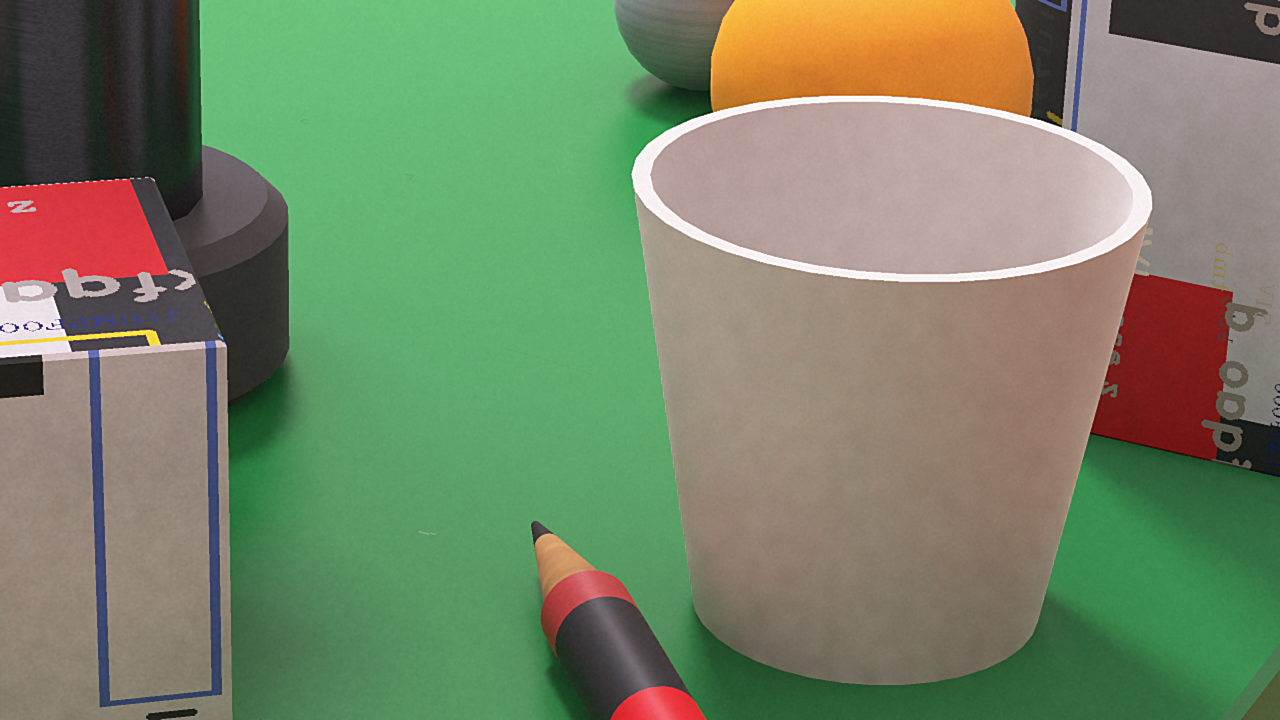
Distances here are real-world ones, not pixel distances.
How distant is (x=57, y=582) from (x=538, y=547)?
3.95 inches

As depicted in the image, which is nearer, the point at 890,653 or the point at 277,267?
the point at 890,653

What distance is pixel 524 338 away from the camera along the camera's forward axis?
0.734 meters

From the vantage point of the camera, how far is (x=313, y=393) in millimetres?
706

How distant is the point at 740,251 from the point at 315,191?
0.249 metres

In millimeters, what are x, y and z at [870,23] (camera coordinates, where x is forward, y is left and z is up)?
(753, -47, 69)

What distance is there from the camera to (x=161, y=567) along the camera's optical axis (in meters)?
0.561

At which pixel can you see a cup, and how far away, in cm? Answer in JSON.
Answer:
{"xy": [874, 393], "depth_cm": 57.5}

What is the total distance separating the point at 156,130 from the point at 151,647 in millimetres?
145

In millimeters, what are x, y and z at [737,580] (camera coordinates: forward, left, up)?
(607, -16, -37)

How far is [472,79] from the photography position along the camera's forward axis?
87.6 centimetres

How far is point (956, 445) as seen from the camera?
58.2cm

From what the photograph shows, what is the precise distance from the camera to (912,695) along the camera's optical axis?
23.75 inches

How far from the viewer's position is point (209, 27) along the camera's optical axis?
90.6cm

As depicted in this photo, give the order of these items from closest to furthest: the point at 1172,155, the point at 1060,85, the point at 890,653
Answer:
the point at 890,653
the point at 1172,155
the point at 1060,85

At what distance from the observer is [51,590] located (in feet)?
1.828

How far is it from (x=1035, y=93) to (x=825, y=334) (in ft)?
0.919

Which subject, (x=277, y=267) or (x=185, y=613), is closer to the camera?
(x=185, y=613)
